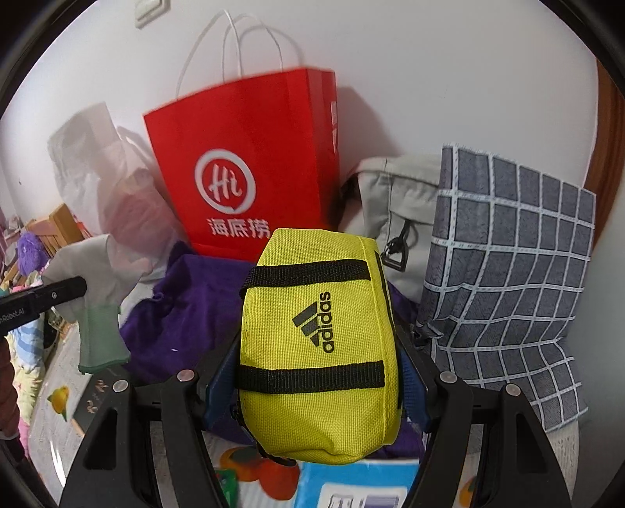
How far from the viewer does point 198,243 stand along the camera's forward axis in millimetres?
348

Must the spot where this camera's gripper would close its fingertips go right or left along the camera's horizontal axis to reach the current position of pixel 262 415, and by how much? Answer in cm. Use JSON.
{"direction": "left", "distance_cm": 2.2}

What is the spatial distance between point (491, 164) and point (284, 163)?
0.201 m

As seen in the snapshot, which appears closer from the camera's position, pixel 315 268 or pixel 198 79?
pixel 315 268

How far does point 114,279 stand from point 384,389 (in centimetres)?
22.7

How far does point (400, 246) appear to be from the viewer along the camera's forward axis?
0.265m

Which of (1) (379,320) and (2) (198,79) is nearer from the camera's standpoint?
(1) (379,320)

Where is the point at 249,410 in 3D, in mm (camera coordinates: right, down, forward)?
(-26, 55, 77)

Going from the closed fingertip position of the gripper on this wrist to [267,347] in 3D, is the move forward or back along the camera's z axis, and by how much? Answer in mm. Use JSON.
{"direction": "back", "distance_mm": 37}

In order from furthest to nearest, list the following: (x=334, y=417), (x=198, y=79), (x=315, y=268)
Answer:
(x=198, y=79)
(x=315, y=268)
(x=334, y=417)

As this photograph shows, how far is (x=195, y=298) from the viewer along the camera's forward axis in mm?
328

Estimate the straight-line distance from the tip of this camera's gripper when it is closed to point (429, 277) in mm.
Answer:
131

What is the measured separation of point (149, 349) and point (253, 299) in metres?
0.272

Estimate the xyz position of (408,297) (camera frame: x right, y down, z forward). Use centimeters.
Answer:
(11.1, 4.0, 28.0)

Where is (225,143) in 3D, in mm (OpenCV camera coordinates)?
(-99, -131, 223)

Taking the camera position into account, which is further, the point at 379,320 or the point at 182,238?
the point at 182,238

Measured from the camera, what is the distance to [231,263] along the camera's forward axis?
1.098 feet

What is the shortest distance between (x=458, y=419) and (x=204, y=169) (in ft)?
1.012

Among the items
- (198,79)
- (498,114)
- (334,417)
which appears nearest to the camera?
(334,417)

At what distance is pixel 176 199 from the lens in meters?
0.293

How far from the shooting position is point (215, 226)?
309mm

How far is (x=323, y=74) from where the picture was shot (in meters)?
0.199

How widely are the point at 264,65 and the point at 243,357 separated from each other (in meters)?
0.360

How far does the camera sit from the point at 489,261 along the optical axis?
0.592ft

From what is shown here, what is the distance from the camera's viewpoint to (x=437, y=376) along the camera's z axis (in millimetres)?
69

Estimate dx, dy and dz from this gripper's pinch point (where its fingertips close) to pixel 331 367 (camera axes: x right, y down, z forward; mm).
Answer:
(4, 1, -45)

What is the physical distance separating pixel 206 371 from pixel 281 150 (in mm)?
213
